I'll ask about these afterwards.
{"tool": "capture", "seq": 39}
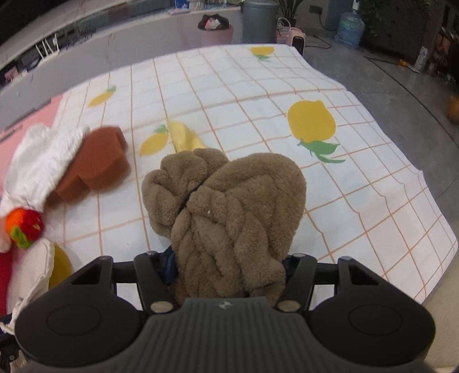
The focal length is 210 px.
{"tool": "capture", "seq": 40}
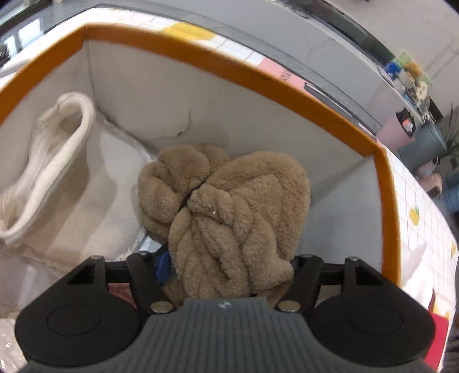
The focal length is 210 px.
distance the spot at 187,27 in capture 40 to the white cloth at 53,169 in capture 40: 0.36 m.
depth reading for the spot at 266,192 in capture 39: 0.10 m.
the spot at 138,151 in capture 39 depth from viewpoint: 0.23 m.
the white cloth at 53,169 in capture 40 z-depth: 0.09 m.
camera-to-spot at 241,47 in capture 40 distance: 0.33 m.
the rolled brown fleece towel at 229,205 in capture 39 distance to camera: 0.09 m.
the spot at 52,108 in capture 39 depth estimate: 0.31 m.
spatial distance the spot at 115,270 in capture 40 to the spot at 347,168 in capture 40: 0.15 m.
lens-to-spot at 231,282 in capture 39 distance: 0.09 m.
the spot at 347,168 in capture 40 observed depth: 0.14 m.
